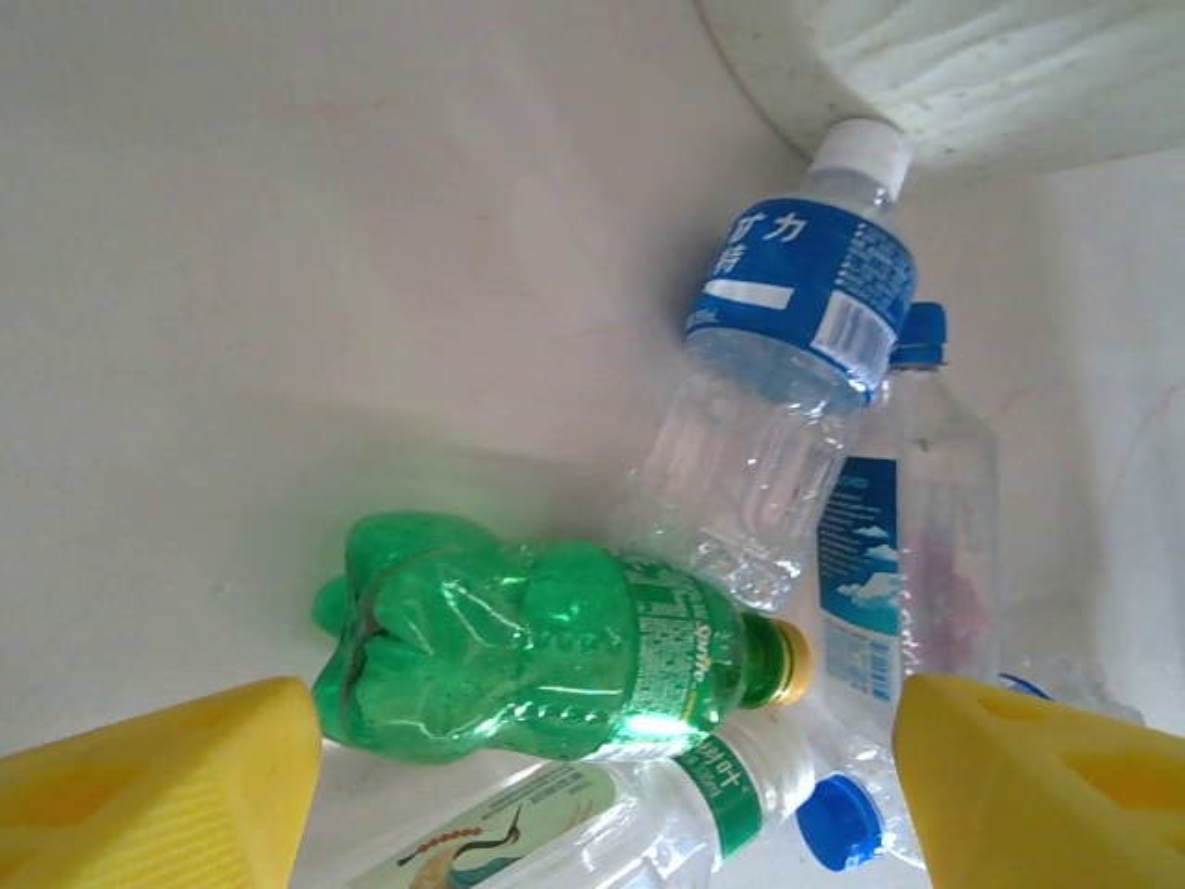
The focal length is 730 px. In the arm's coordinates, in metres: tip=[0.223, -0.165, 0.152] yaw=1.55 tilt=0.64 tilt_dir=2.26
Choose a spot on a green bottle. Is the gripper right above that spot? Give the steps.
Green bottle: pixel (574, 649)
Spot straight below the gripper: (433, 586)
Error right in the picture ≈ 0.034 m
Error up in the picture ≈ -0.019 m
Picture right, in the arm's axes = (cos(yaw), sin(yaw)) = (cos(1.55), sin(1.55)) = (0.021, 1.000)
Picture up, in the arm's axes = (-sin(yaw), cos(yaw)) = (-1.000, 0.021)
Move = error right × picture right + error up × picture up = 0.034 × (0.021, 1.000) + (-0.019) × (-1.000, 0.021) = (0.020, 0.034) m
Target = tip + move = (0.223, -0.165) + (0.020, 0.034) = (0.243, -0.131) m
Distance to move = √(0.020² + 0.034²) = 0.039 m
Lined up (within 0.02 m)? 0.039 ≥ 0.02, so no
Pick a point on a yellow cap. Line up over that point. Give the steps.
Yellow cap: pixel (800, 662)
Spot straight below the gripper: (433, 586)
Error right in the picture ≈ 0.132 m
Error up in the picture ≈ -0.048 m
Picture right, in the arm's axes = (cos(yaw), sin(yaw)) = (cos(1.55), sin(1.55)) = (0.021, 1.000)
Picture up, in the arm's axes = (-sin(yaw), cos(yaw)) = (-1.000, 0.021)
Move = error right × picture right + error up × picture up = 0.132 × (0.021, 1.000) + (-0.048) × (-1.000, 0.021) = (0.051, 0.131) m
Target = tip + move = (0.223, -0.165) + (0.051, 0.131) = (0.274, -0.034) m
Distance to move = √(0.051² + 0.131²) = 0.141 m
Lined up already (within 0.02 m)? 0.141 ≥ 0.02, so no
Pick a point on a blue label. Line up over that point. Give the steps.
Blue label: pixel (811, 276)
Spot straight below the gripper: (433, 586)
Error right in the picture ≈ 0.111 m
Error up in the picture ≈ 0.075 m
Picture right, in the arm's axes = (cos(yaw), sin(yaw)) = (cos(1.55), sin(1.55)) = (0.021, 1.000)
Picture up, in the arm's axes = (-sin(yaw), cos(yaw)) = (-1.000, 0.021)
Move = error right × picture right + error up × picture up = 0.111 × (0.021, 1.000) + 0.075 × (-1.000, 0.021) = (-0.073, 0.113) m
Target = tip + move = (0.223, -0.165) + (-0.073, 0.113) = (0.150, -0.052) m
Distance to move = √((-0.073)² + 0.113²) = 0.135 m
Lined up already (within 0.02 m)? 0.135 ≥ 0.02, so no
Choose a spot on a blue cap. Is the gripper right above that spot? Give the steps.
Blue cap: pixel (841, 825)
Spot straight below the gripper: (433, 586)
Error right in the picture ≈ 0.157 m
Error up in the picture ≈ -0.116 m
Picture right, in the arm's axes = (cos(yaw), sin(yaw)) = (cos(1.55), sin(1.55)) = (0.021, 1.000)
Picture up, in the arm's axes = (-sin(yaw), cos(yaw)) = (-1.000, 0.021)
Move = error right × picture right + error up × picture up = 0.157 × (0.021, 1.000) + (-0.116) × (-1.000, 0.021) = (0.119, 0.155) m
Target = tip + move = (0.223, -0.165) + (0.119, 0.155) = (0.342, -0.010) m
Distance to move = √(0.119² + 0.155²) = 0.195 m
Lined up (within 0.02 m)? 0.195 ≥ 0.02, so no
